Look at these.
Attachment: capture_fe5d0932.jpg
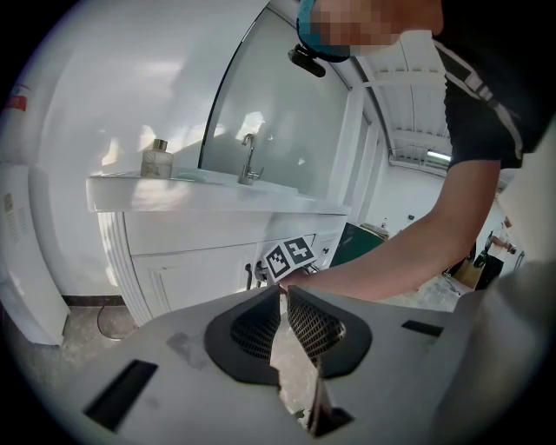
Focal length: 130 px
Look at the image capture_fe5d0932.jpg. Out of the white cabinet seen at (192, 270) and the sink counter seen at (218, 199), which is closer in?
The sink counter
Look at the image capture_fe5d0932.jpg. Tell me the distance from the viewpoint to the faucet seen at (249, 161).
65.4 cm
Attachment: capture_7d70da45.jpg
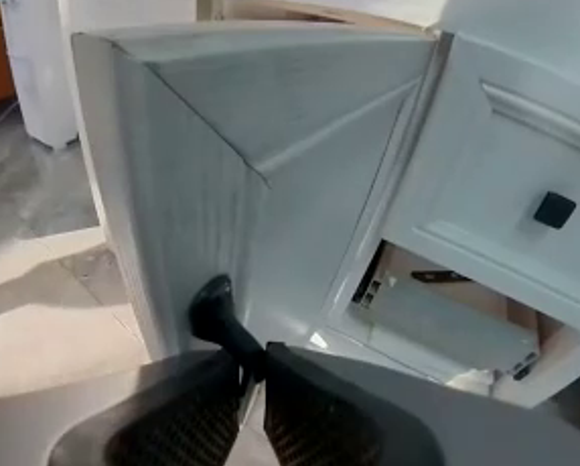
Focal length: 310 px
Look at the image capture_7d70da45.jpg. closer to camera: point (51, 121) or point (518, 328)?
Point (518, 328)
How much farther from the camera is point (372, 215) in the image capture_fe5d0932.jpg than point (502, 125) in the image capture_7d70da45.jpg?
324.5 cm
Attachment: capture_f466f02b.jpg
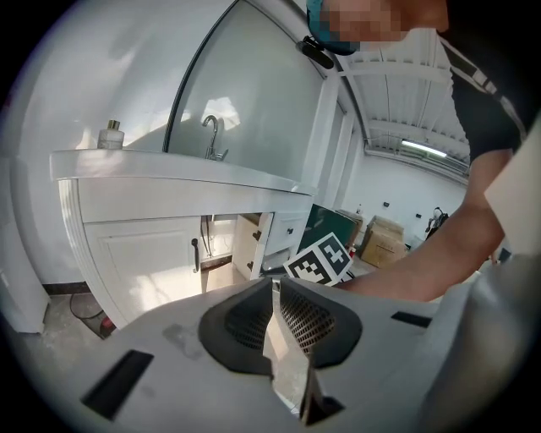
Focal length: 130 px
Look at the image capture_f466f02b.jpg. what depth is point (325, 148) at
162.1 cm
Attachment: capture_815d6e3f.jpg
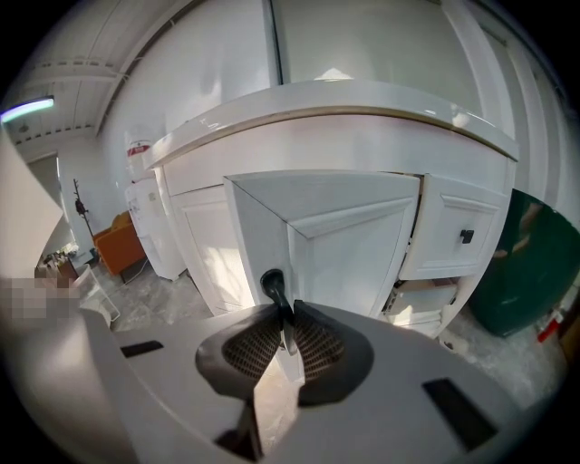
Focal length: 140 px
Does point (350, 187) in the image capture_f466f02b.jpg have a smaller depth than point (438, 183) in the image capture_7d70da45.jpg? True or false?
False
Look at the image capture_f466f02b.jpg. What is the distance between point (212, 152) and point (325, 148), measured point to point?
161.0 cm
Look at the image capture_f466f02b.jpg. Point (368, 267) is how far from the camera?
142.8 cm
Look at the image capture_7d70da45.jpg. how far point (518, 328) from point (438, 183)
24.8 cm
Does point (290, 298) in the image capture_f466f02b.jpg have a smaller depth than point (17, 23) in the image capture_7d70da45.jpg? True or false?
True
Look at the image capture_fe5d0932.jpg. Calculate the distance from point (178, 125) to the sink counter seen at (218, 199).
55.0 cm
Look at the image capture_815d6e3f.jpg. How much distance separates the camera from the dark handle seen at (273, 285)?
10.2 cm
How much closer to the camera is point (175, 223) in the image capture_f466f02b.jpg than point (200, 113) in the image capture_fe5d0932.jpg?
18.8 cm
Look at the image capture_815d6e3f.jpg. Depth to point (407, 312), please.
30.7 cm
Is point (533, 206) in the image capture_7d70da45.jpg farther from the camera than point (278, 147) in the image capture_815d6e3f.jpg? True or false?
True
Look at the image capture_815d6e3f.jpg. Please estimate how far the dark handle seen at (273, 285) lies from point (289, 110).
22.1 cm
